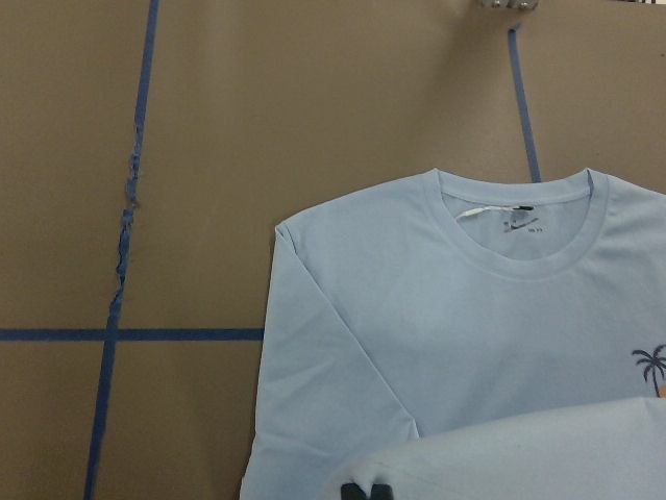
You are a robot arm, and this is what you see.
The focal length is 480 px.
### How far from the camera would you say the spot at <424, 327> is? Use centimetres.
It's about 43.5cm away.

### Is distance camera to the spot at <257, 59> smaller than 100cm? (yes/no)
yes

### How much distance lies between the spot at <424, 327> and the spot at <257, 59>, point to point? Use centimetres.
Roughly 32.6cm in a straight line.

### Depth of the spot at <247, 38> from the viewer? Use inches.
Looks like 20.6in.

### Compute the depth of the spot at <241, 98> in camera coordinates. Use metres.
Roughly 0.499m.

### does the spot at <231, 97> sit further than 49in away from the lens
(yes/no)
no

